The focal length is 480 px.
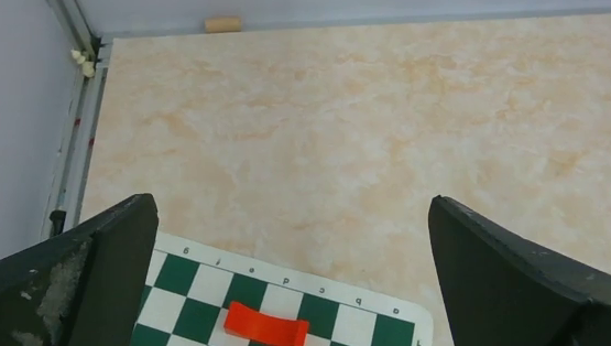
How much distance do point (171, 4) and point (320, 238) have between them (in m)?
0.40

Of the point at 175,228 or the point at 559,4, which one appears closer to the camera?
the point at 175,228

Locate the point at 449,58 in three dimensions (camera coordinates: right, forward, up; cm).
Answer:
(19.9, 65.7, 15.8)

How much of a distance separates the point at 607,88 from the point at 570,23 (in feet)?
0.41

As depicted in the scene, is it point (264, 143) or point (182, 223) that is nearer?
point (182, 223)

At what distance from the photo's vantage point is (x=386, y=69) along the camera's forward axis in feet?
2.12

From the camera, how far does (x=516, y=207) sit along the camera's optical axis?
0.54 m

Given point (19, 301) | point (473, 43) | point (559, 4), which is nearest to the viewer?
point (19, 301)

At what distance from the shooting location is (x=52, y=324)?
0.287ft

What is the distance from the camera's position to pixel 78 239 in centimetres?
10.3

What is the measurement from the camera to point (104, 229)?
0.11 meters

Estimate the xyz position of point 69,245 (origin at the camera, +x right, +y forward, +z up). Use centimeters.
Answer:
(-5.0, 9.9, -1.5)

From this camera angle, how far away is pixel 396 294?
48.8 cm

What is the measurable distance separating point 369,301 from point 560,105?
0.37m

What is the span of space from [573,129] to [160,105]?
52.2 cm

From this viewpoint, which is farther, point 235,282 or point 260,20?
point 260,20

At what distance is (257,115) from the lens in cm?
60.0

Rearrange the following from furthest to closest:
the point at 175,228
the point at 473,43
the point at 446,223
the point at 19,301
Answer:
the point at 473,43 → the point at 175,228 → the point at 446,223 → the point at 19,301

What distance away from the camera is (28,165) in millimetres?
540

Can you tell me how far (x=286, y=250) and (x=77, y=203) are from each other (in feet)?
0.82

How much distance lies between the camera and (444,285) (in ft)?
0.45

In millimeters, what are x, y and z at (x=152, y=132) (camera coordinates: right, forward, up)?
(-191, 583, 50)
